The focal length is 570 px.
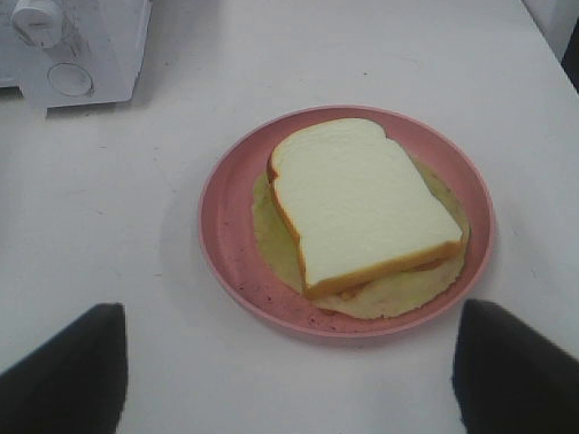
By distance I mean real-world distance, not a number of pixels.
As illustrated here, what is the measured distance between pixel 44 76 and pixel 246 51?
195 mm

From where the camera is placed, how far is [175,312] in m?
0.399

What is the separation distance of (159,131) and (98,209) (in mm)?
95

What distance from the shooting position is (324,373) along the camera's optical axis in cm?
36.6

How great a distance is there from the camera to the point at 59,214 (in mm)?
462

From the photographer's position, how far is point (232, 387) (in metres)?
0.364

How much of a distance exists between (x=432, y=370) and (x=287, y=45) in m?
0.361

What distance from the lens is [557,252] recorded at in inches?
16.23

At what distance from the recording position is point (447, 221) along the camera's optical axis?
1.218 feet

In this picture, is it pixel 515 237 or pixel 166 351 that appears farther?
pixel 515 237

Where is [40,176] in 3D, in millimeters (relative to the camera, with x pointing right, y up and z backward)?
(-211, 35, -490)

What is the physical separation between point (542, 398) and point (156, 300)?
34.7 cm

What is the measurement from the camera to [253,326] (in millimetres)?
389

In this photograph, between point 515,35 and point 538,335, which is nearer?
point 538,335

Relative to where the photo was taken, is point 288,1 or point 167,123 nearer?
point 167,123

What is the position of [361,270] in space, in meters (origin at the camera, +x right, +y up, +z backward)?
(0.044, -0.033, -0.356)

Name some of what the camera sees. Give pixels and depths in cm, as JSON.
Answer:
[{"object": "sandwich", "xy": [360, 200], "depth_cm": 38.4}, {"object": "round pink plate", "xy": [224, 253], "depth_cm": 41.6}]

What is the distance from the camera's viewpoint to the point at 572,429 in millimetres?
79
